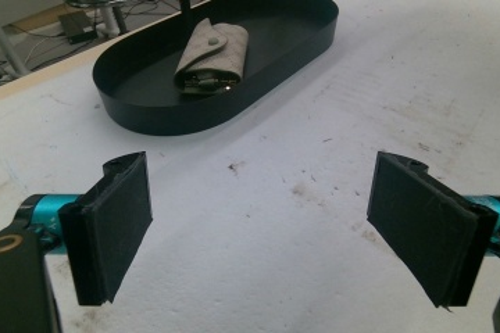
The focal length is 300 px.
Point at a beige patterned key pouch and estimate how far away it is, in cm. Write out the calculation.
Location: (210, 71)
Edge pixels: (184, 53), (244, 67)
Size in pixels = √((244 - 184)² + (67 - 53)²) = 62 px
True size ≈ 5.8 cm
Distance = focal length · true size / size in pixels = 300 · 5.8 / 62 = 28.1 cm
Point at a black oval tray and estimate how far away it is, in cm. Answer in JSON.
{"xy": [289, 25], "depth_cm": 37.8}
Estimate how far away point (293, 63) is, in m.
0.29
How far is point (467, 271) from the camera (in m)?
0.07
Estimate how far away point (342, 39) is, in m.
0.36
